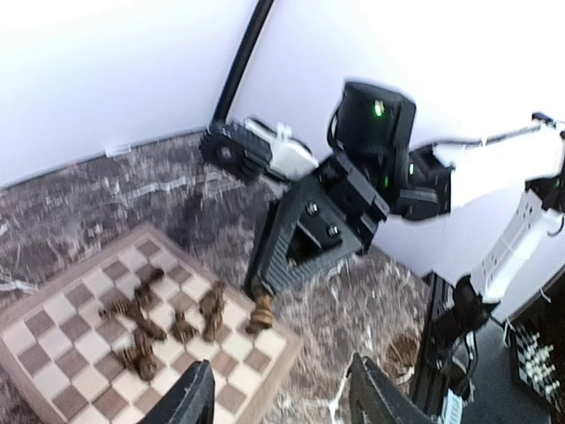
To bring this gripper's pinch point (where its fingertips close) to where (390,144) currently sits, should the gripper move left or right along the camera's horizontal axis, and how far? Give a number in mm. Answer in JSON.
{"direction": "right", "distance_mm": 104}

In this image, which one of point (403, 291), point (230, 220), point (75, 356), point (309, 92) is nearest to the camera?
point (75, 356)

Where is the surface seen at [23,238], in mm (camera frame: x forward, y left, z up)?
(331, 362, -35)

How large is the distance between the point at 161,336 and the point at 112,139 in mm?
464

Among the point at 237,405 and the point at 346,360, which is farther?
the point at 346,360

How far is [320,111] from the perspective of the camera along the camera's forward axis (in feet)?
2.368

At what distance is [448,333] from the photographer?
1.570ft

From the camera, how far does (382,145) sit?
0.841 ft

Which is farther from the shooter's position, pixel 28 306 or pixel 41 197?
pixel 41 197

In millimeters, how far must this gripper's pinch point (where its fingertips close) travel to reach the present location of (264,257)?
95

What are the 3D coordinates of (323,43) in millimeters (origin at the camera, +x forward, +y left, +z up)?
(651, -119, 412)

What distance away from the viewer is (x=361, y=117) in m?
0.247

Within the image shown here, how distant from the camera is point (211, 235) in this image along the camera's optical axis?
0.503 m

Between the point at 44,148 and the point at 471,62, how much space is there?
871 millimetres

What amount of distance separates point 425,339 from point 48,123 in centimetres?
79.9

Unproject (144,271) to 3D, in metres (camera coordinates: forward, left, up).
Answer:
(0.364, 0.169, -0.075)

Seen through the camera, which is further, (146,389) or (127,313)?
(127,313)

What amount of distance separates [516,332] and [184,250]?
87.3 cm

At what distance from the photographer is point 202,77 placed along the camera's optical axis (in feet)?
2.284

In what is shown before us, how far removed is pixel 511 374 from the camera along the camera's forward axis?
19.34 inches

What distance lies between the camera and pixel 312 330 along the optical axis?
432 mm

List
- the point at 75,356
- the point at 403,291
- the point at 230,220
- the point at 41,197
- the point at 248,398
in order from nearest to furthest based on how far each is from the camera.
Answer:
the point at 75,356, the point at 248,398, the point at 41,197, the point at 230,220, the point at 403,291

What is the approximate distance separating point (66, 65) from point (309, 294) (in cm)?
56.4

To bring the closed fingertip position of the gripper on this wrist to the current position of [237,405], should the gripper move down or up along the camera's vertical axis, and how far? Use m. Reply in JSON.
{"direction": "down", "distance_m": 0.152}

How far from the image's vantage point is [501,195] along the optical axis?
0.564 meters

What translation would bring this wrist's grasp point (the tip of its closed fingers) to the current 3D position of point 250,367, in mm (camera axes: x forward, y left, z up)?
(231, 31, -126)

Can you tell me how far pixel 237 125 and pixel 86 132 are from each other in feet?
1.488
